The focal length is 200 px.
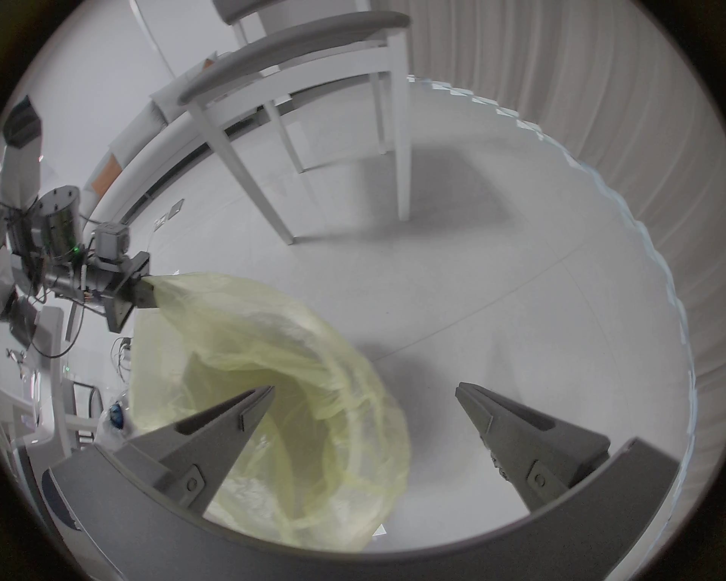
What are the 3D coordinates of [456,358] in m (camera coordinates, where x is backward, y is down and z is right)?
(-0.353, 0.132, 0.185)

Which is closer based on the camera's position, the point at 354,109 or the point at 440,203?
the point at 440,203

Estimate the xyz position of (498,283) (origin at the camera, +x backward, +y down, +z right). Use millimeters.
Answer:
(-394, -17, 312)

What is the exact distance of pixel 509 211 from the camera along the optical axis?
0.466 m

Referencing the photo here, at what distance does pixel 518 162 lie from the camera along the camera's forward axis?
21.75 inches

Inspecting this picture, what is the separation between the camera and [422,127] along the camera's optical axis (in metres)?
0.723

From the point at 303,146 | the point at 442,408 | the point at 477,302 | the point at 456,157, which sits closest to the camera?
the point at 442,408

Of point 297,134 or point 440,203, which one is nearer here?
point 440,203

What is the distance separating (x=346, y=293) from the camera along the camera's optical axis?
44.9 cm

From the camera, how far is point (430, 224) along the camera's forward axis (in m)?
0.486

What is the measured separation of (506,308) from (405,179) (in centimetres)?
35.8

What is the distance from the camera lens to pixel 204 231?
68.1cm

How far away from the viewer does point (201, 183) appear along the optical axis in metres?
0.925

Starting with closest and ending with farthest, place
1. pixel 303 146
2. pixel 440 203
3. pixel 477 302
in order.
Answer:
1. pixel 477 302
2. pixel 440 203
3. pixel 303 146

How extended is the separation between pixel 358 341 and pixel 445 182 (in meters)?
0.541

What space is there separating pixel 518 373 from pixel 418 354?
0.217 meters

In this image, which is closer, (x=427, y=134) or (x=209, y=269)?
(x=209, y=269)

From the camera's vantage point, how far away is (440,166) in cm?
58.1

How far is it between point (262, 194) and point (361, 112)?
97.7cm

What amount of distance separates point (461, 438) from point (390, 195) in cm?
63.3

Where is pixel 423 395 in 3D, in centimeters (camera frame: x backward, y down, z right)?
(-33.8, 19.8, 11.6)

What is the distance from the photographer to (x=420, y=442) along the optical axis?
0.993ft

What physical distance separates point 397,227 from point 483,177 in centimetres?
37.5
